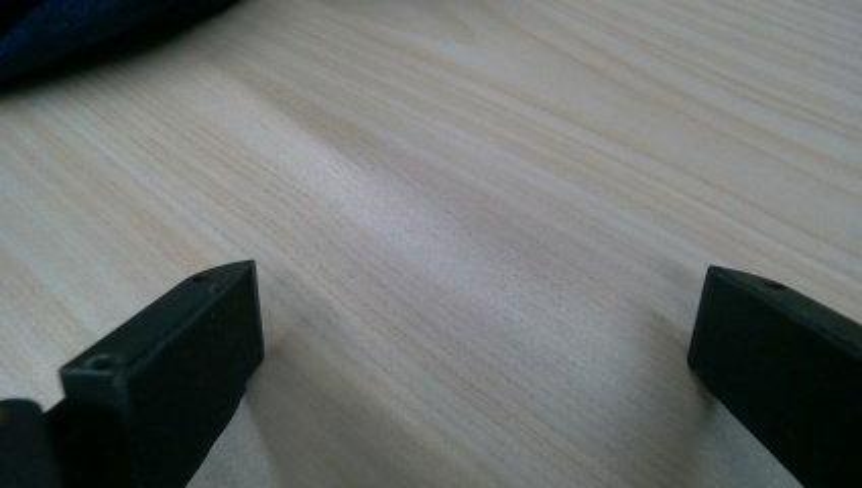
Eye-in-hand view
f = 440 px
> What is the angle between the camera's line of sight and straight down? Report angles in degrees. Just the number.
26
